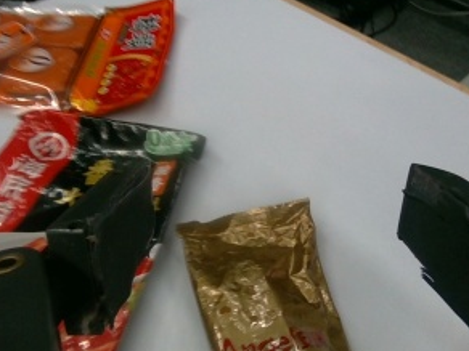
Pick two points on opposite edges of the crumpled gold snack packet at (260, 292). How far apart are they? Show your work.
Actual size: about 7.8 cm
Opposite edges: (202, 308), (322, 276)
Apparent size = sqrt((322 - 202)^2 + (308 - 276)^2) = 124 px
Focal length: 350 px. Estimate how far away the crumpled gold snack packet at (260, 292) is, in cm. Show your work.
Distance from the camera = focal length * actual size / apparent size = 350 * 7.8 / 124 = 22.0 cm
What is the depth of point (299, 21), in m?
0.429
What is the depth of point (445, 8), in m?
1.683
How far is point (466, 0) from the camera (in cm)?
172.3
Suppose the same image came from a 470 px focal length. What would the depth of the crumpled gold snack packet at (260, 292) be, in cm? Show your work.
Distance from the camera = focal length * actual size / apparent size = 470 * 7.8 / 124 = 29.6 cm
